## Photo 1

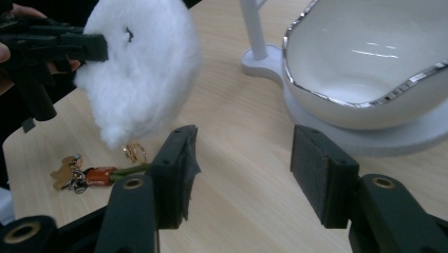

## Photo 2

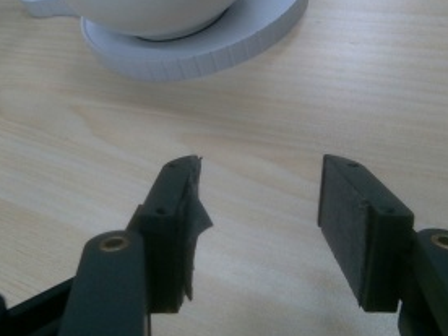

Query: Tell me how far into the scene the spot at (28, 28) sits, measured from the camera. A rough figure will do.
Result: About 30 cm.
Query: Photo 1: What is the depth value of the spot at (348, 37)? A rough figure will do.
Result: About 23 cm.
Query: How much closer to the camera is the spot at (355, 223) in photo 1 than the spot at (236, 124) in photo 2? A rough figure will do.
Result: 12 cm.
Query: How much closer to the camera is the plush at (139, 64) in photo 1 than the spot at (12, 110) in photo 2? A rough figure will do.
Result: 6 cm.
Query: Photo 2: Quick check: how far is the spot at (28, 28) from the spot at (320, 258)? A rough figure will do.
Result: About 30 cm.
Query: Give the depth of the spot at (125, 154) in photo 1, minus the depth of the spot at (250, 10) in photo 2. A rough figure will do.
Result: 9 cm.
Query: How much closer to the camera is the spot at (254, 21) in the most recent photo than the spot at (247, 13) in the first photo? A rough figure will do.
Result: 7 cm.
